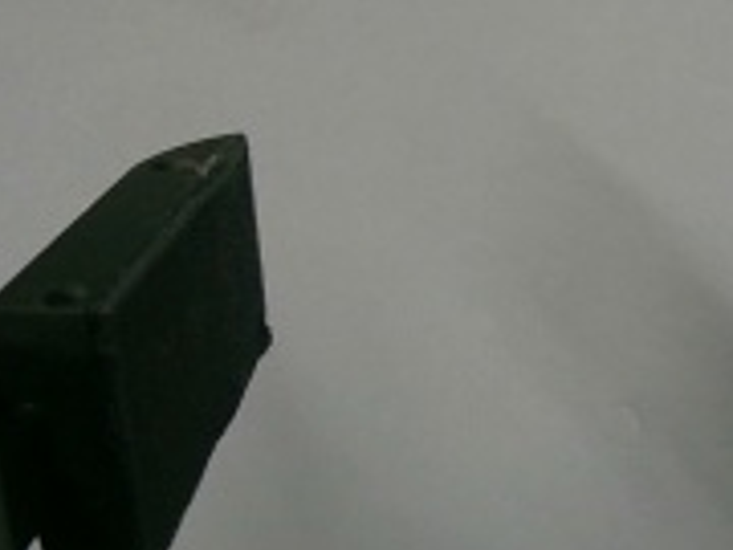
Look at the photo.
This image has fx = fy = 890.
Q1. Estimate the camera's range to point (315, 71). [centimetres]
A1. approx. 19.3cm

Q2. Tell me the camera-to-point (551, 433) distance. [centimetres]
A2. approx. 14.2cm

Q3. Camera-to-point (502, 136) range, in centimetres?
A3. approx. 16.8cm

